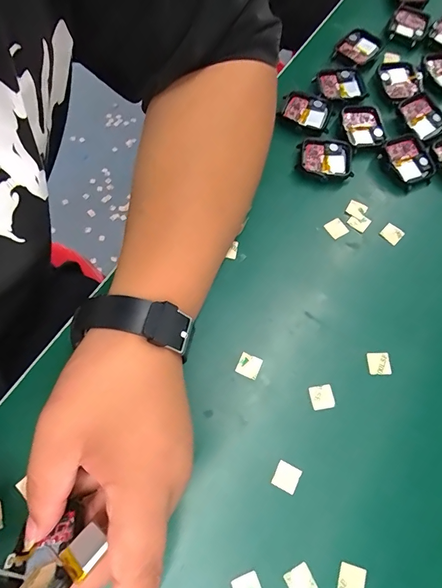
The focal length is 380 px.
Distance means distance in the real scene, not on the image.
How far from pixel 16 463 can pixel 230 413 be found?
140 mm

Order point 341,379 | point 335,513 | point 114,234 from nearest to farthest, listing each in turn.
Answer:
point 335,513, point 341,379, point 114,234

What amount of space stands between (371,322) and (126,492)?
0.21 meters

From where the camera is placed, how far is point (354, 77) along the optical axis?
357 mm

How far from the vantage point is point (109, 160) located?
1.19m

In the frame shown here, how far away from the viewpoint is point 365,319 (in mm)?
291

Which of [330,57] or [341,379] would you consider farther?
[330,57]

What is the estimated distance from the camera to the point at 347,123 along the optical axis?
0.34 m

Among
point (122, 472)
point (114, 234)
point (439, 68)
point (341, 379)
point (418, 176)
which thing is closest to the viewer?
point (122, 472)

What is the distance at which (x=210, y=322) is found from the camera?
0.926ft

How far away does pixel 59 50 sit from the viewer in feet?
0.73

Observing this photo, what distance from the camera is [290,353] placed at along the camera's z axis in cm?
27.5

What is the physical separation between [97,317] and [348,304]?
0.597 ft

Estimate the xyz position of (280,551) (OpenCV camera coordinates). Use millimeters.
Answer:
(36, 156, 232)

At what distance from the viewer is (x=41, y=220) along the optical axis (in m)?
0.25

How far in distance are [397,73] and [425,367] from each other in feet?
0.89

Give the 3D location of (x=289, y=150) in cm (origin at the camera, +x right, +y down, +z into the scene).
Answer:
(6.0, -12.7, 33.7)

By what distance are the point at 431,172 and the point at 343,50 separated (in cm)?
15.5

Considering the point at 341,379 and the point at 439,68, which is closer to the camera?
the point at 341,379

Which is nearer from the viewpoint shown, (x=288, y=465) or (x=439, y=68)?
(x=288, y=465)

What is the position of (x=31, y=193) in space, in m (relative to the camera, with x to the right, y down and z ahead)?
(-0.113, -0.060, 0.229)

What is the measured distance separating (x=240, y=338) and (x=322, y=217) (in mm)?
123

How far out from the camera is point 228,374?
269 mm
